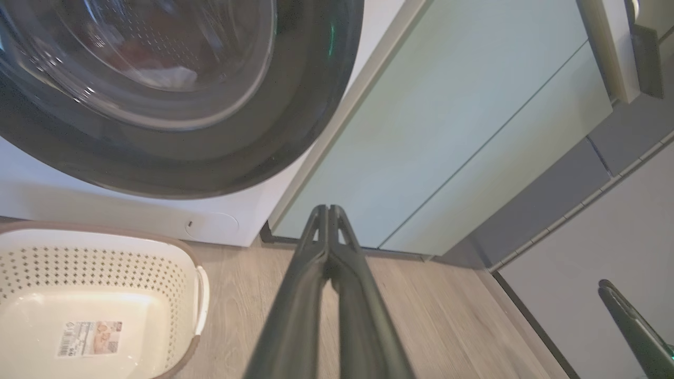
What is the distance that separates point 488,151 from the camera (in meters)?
0.708

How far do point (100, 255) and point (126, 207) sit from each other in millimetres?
98

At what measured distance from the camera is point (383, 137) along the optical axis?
0.553 meters

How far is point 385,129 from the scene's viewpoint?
54.2 cm

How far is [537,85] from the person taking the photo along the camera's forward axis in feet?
1.955

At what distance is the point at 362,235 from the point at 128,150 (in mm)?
612

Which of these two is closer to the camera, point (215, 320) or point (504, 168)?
point (215, 320)

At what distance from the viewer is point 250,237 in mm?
649

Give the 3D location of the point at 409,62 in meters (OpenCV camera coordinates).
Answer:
(0.129, -0.208, 0.453)

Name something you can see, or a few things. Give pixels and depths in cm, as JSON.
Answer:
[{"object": "clothes", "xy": [163, 78], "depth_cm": 38.2}, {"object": "perforated drum", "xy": [126, 32], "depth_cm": 33.9}]

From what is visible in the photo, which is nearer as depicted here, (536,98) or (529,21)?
(529,21)

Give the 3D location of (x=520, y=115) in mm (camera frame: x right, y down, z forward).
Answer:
(465, -164, 643)

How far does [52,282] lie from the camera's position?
1.350ft

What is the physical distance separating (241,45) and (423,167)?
1.609 feet

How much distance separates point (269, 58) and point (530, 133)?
2.358 feet

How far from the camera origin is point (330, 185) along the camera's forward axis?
609 millimetres

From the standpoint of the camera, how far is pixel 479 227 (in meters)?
1.020

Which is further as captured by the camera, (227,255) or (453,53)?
(227,255)
